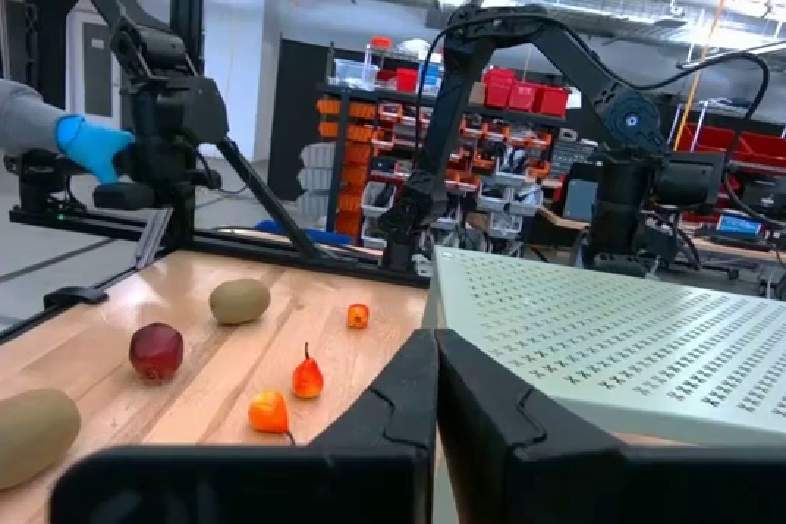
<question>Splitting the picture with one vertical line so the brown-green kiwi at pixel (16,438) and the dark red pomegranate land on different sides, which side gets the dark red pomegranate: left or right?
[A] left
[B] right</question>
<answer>B</answer>
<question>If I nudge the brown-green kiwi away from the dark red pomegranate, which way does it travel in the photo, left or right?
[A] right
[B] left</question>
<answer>B</answer>
